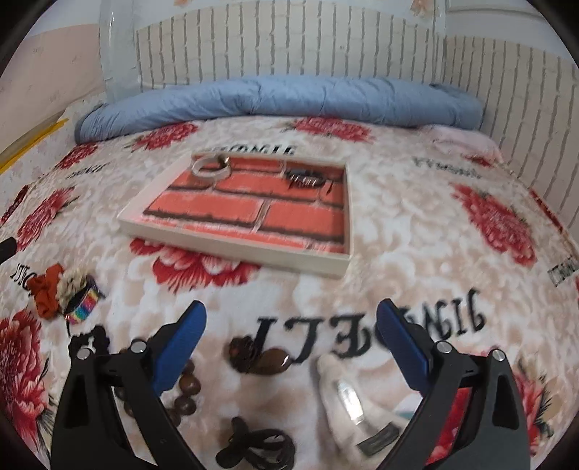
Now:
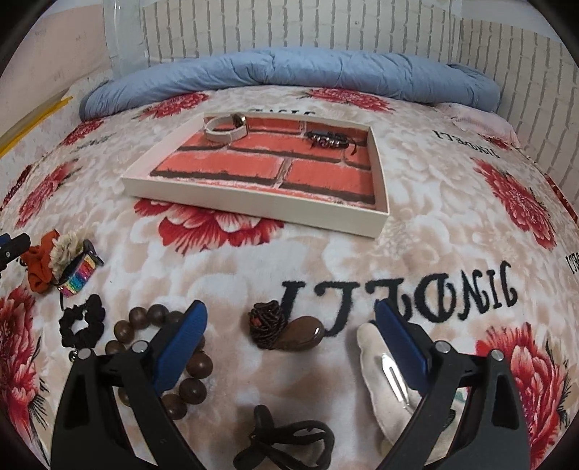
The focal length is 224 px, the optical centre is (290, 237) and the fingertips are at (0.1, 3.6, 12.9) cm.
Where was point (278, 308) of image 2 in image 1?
[252, 341]
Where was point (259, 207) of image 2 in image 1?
[238, 252]
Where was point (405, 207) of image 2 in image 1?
[373, 245]
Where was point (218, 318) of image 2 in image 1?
[205, 348]
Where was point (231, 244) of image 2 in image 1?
[215, 284]
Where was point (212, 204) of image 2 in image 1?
[198, 247]
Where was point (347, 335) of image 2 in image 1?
[310, 363]
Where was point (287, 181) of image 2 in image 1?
[265, 224]
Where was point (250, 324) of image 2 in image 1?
[230, 352]
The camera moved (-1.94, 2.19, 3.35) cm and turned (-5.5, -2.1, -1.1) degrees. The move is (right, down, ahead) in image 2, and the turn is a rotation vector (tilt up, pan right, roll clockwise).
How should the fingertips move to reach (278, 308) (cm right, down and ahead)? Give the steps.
In image 1: (252, 341)
Lens distortion: too large to triangulate
Estimated depth ~ 15.0 cm
Right of the camera ~ -0.8 cm
Down from the camera ~ 5.0 cm
Offset = (right, down, depth) - fingertips = (-0.8, 5.0, 15.0) - (0.1, 3.6, 12.9) = (-0.9, 1.4, 2.1) cm
Between the fingers? no
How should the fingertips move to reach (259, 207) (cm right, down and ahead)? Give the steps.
In image 1: (238, 252)
Lens distortion: small
With the camera's turn undone = (238, 252) rotated by (5.5, 2.1, 1.1) degrees = (247, 230)
Shift in y = 230 - 207 = 23 px
Pixels from centre = 230 - 237 = -7 px
Depth = (focal length * move down - pixels from centre * move ahead) / shift = (224 * 2.19 - (-7) * 3.35) / 23 = (490.56 - (-23.45)) / 23 = 514.01 / 23 = 22.3 cm
Right of the camera = (x - centre x) * depth / focal length = (259 - 290) * 22.3 / 224 = -3.1 cm
Down from the camera = (y - centre y) * depth / focal length = (207 - 237) * 22.3 / 224 = -3.0 cm
Offset = (right, down, depth) - fingertips = (-3.1, -3.0, 22.3) - (0.1, 3.6, 12.9) = (-3.2, -6.6, 9.4) cm
Between the fingers? no
